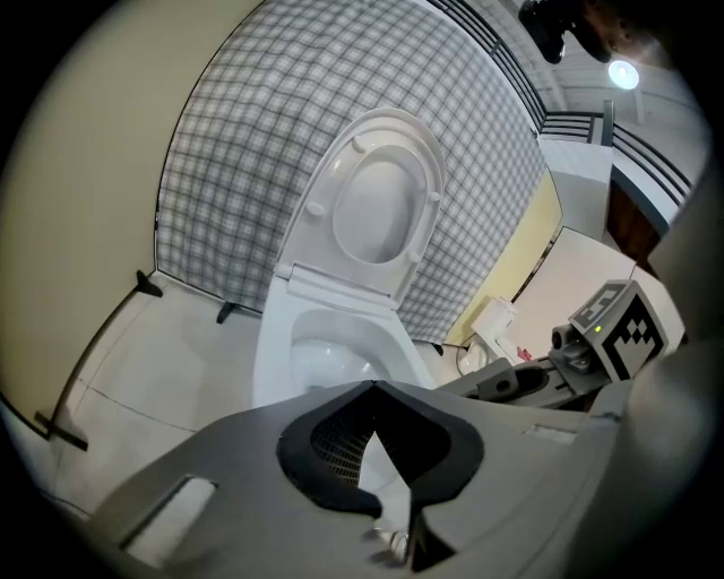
* **depth to the bowl at x=322, y=356:** 0.46 metres
* **range to point x=272, y=141:** 0.44 metres
* **farthest of point x=500, y=255 and point x=439, y=190:** Point x=500, y=255
* **point x=411, y=205 depth:** 0.47 metres
* **point x=342, y=321 distance to camera:** 0.43 metres
* **line length point x=439, y=190 to point x=342, y=321:** 0.45 metres
* **camera depth of point x=369, y=195:** 0.43 metres
